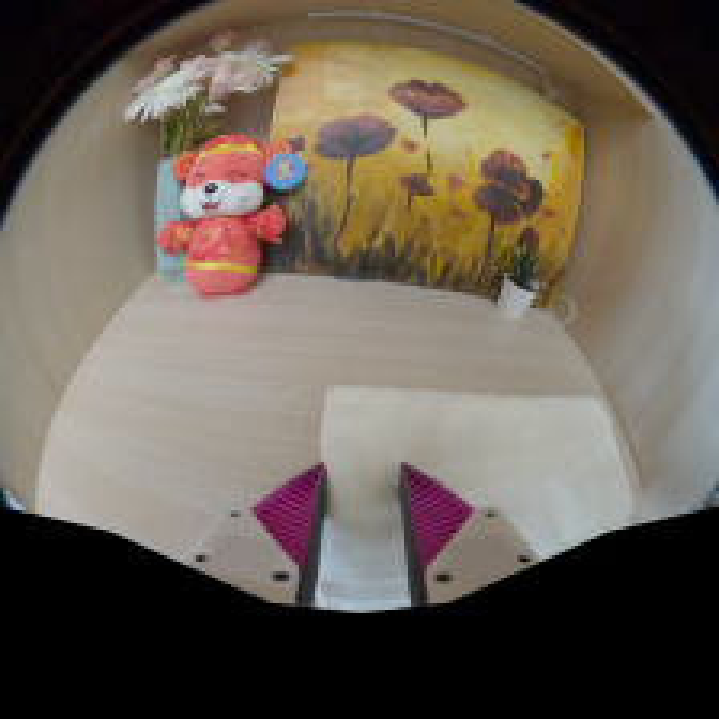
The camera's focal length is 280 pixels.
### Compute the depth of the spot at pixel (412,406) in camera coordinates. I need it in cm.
23.3

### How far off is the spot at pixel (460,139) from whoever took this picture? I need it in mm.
272

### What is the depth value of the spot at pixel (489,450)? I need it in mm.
208

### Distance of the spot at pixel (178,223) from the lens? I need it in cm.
27.3

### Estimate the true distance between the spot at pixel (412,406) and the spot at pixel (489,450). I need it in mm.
78

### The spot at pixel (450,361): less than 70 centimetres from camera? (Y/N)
Y.

